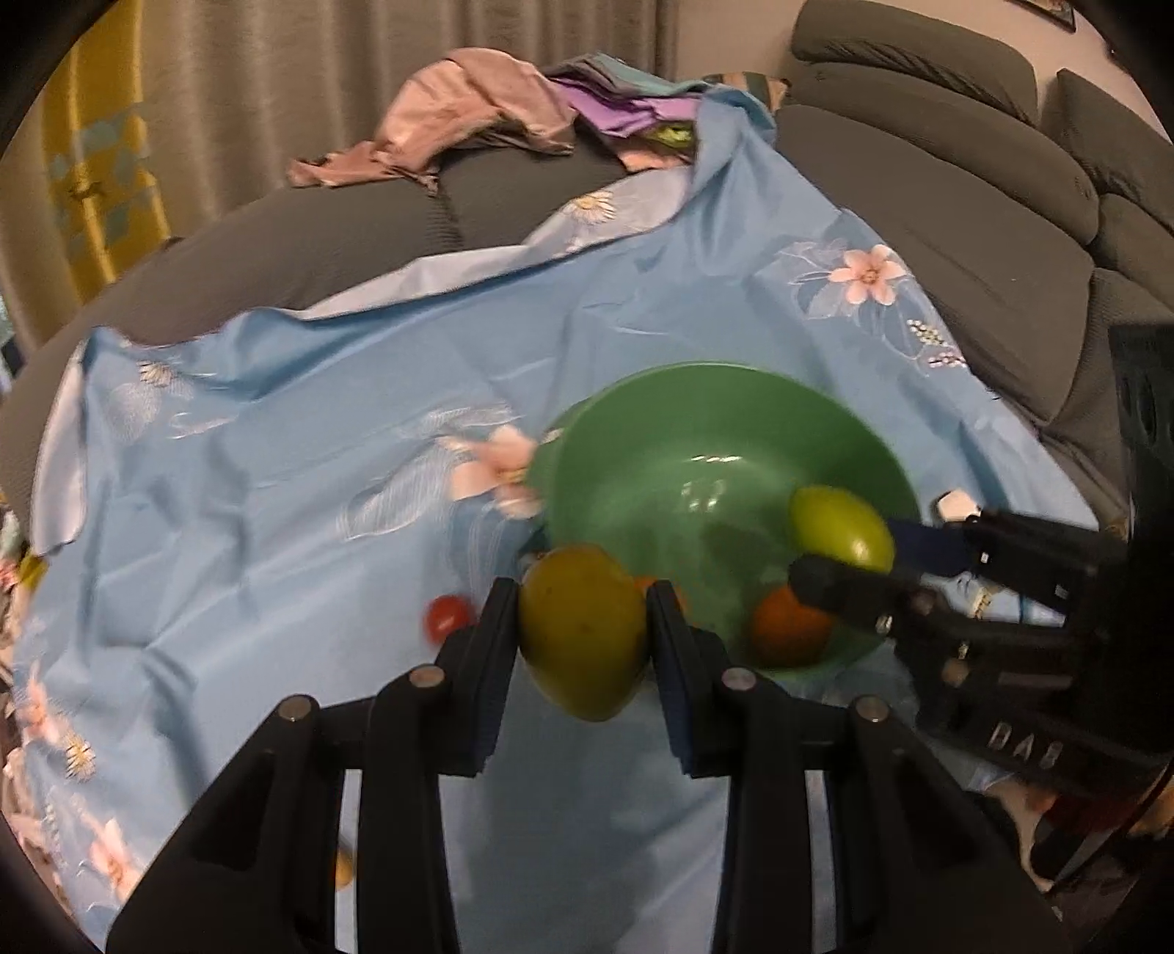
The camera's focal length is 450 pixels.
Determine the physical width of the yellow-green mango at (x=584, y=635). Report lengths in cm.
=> Something like 3.0 cm.
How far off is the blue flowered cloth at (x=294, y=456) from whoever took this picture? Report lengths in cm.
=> 33.4 cm.
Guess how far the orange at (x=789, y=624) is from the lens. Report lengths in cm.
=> About 20.5 cm.
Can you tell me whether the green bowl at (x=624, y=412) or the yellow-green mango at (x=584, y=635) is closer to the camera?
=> It's the yellow-green mango.
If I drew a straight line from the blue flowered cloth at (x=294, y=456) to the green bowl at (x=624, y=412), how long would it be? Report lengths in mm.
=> Looks like 288 mm.
